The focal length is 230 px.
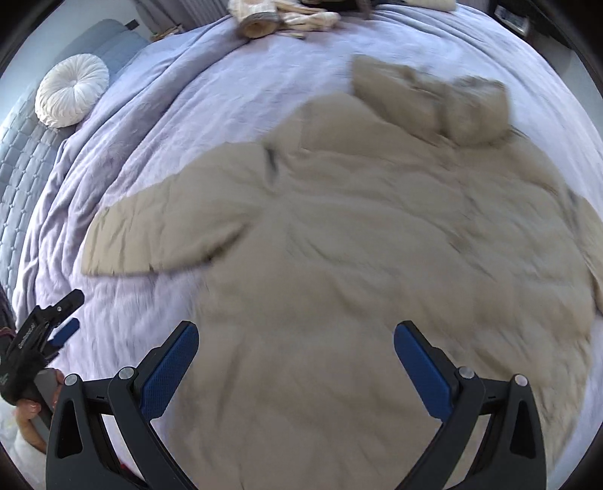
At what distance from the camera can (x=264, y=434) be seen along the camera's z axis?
6.57 inches

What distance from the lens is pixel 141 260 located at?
10.14 inches

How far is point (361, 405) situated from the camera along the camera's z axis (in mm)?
161

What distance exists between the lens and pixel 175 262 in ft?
0.80

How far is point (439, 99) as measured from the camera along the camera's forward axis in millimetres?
200

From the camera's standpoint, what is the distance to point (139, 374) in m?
0.06

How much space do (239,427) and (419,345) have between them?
18.8 cm

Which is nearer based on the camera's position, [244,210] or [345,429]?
[345,429]

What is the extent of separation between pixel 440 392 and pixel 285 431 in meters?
0.16

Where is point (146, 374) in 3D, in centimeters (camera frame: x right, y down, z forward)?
(-5.4, 4.3, 6.4)

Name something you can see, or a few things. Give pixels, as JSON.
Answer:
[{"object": "bed", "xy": [181, 105]}, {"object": "tan coat", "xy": [339, 234]}]

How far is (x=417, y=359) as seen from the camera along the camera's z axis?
81 millimetres

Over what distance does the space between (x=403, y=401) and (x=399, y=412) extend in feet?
0.04

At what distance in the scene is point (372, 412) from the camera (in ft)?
0.52

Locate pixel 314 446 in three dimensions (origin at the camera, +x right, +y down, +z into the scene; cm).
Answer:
(1.6, 17.0, 15.5)

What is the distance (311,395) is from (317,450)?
0.193 feet

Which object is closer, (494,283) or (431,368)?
(431,368)

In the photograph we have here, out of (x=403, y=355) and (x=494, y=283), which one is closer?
(x=403, y=355)
